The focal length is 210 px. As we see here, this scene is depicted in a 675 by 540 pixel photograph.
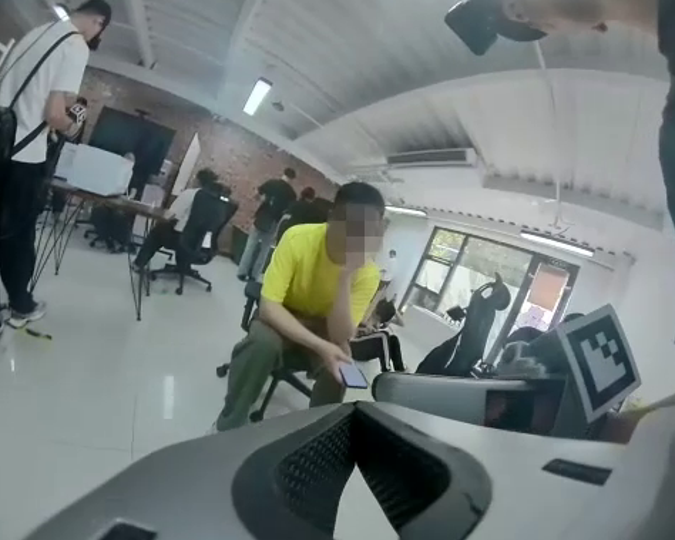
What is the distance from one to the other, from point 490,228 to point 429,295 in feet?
7.22

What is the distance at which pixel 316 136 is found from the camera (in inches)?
151.40

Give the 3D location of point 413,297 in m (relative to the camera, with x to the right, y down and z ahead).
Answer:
(2.037, 0.707, 5.517)

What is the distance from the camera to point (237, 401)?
68.3 cm

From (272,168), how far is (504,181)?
162.09 inches

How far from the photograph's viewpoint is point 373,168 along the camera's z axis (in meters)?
3.98

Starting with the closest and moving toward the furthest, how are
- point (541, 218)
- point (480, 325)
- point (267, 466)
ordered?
point (267, 466), point (480, 325), point (541, 218)

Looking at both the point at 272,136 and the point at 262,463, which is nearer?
the point at 262,463

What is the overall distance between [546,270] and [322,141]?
17.249 feet

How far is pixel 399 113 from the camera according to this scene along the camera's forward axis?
249.4 centimetres

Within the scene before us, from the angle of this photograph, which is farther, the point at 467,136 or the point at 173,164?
the point at 173,164

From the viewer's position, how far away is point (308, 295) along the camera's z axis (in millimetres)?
908

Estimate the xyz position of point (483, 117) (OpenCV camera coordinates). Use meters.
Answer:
(1.547, -1.732, 1.846)

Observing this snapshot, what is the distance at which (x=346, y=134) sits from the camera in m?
3.49

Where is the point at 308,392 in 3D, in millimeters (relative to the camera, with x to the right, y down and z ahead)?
(-185, 729, 1168)

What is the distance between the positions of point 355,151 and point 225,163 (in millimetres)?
2437

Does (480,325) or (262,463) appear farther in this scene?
(480,325)

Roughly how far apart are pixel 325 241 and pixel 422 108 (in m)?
2.54

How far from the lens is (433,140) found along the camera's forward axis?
2.70 m

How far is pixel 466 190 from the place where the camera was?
3.58 metres

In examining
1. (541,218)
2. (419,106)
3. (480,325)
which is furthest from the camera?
(541,218)

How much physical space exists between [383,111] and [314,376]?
3.23 meters

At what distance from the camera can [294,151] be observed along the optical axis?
429.7 cm
